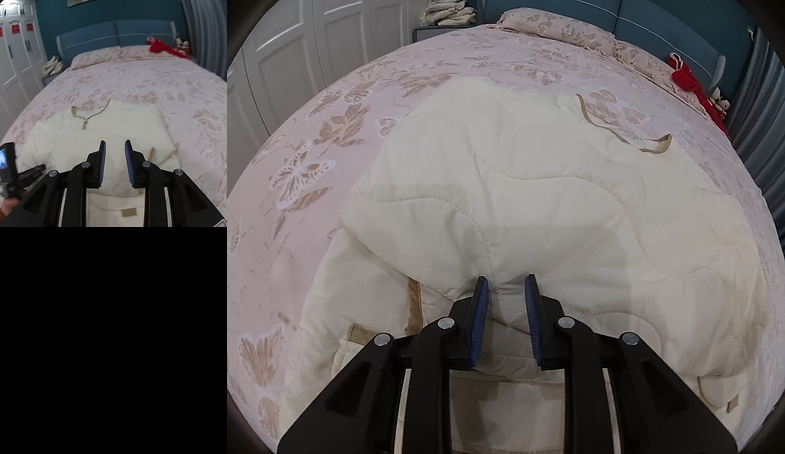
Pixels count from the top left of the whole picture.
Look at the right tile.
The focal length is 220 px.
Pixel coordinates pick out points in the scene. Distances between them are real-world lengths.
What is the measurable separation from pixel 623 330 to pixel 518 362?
68mm

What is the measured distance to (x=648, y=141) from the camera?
0.285m

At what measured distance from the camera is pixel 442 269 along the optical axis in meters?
0.114

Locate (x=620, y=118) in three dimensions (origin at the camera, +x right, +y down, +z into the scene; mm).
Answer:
(208, -198, 316)

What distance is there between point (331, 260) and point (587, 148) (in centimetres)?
20.1

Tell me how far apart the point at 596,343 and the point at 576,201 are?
9.1 centimetres

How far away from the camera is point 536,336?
0.073 meters

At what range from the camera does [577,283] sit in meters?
0.120

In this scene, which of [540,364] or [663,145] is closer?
[540,364]

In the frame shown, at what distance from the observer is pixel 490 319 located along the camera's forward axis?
11.3 cm

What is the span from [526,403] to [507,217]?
0.112 meters

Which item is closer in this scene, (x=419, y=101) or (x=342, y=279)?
(x=342, y=279)

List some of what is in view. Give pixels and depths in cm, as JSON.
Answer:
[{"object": "cream quilted jacket", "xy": [540, 195], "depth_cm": 13.0}]

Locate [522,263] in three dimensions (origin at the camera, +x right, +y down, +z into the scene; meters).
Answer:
(0.009, 0.021, 0.121)

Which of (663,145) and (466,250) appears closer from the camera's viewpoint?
(466,250)

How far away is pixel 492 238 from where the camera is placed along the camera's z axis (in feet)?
0.398

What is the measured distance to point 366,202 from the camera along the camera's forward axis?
10.9cm

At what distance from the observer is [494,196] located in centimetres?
12.7
